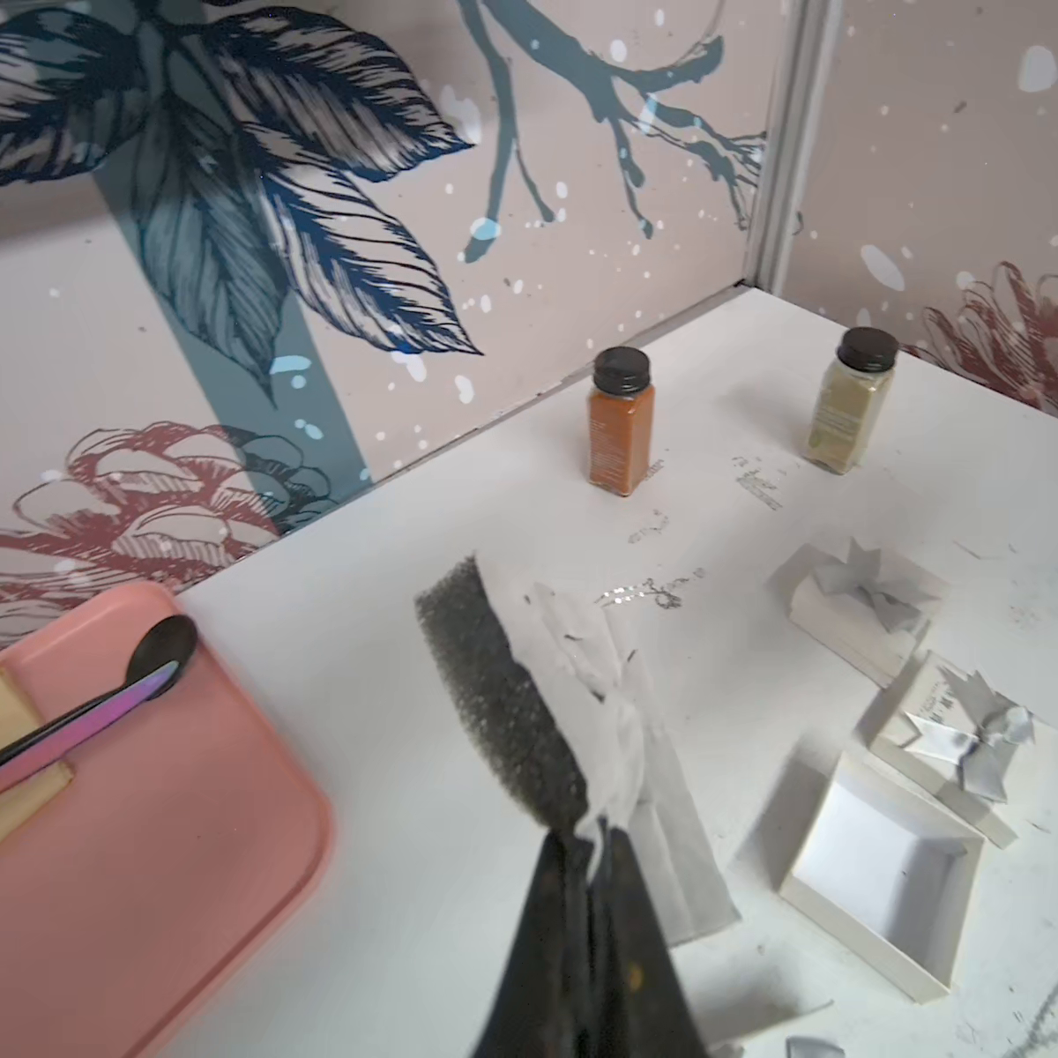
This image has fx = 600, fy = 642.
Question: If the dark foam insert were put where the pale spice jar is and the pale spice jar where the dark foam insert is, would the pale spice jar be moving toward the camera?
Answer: Yes.

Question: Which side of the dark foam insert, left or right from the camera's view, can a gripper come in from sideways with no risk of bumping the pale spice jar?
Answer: Left.

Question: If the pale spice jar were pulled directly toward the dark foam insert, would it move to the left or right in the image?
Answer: Left.

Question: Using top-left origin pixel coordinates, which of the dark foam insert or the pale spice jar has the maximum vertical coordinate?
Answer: The dark foam insert.

